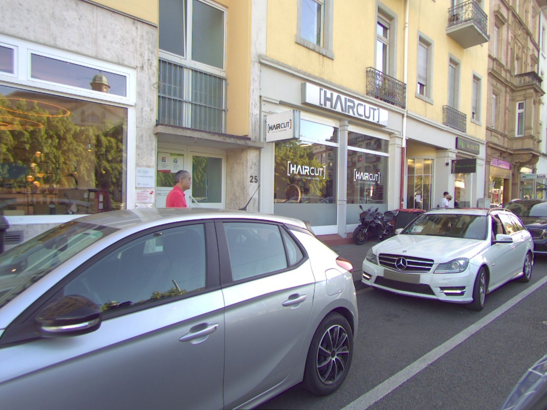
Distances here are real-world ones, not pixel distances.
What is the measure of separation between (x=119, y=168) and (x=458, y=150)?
14707 mm

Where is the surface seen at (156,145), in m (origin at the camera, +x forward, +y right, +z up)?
(6.20, -2.16, 1.06)

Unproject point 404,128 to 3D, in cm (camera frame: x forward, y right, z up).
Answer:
(1230, 471, 265)

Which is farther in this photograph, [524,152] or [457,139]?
[524,152]

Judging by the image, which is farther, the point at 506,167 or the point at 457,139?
the point at 506,167

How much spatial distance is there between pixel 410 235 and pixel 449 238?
651 mm

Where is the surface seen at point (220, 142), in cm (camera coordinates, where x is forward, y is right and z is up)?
(734, -116, 131)

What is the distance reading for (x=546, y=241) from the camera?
8.83 metres

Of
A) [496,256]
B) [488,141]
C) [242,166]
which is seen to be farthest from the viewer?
[488,141]

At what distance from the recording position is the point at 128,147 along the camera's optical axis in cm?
581

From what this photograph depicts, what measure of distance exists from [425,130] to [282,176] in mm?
6137

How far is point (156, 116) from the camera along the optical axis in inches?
245

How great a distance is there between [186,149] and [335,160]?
15.4ft

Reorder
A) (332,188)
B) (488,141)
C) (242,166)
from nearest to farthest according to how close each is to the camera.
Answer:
(242,166) → (332,188) → (488,141)

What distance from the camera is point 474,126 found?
17.0 m

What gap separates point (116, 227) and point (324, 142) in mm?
8361

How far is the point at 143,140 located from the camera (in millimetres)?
6053

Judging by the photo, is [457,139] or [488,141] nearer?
[457,139]

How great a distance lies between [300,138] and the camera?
9.01m

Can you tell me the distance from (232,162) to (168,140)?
161 centimetres

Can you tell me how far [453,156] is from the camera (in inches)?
605

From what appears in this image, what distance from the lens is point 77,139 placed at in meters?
9.55

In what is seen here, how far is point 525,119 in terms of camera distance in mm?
21231
